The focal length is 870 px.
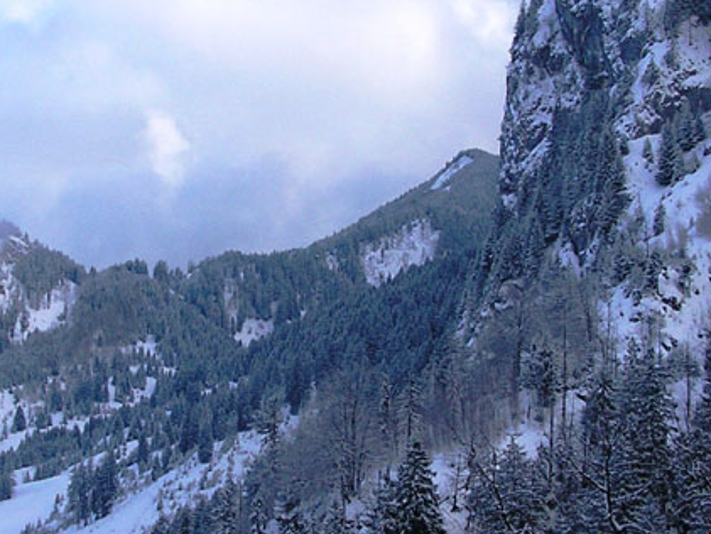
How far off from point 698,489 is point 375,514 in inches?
2290

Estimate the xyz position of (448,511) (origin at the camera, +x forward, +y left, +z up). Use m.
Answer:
(68.77, -6.64, -18.49)

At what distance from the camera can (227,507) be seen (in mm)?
68873

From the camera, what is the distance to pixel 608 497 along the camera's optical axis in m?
7.66

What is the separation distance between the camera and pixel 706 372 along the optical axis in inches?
2882

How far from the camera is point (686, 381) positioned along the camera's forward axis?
76305 millimetres

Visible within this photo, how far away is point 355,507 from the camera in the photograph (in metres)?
80.4

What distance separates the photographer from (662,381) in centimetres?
6977

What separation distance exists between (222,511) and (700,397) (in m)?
38.9

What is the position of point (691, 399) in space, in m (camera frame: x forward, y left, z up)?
(75.50, -26.47, -10.55)

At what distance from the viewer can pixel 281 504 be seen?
74327 mm

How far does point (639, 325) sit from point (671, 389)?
10.9 metres

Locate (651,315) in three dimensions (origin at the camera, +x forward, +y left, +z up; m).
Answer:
(84.60, -26.37, -4.26)

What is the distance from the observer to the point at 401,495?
6047 cm

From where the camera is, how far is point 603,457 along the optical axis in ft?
29.1
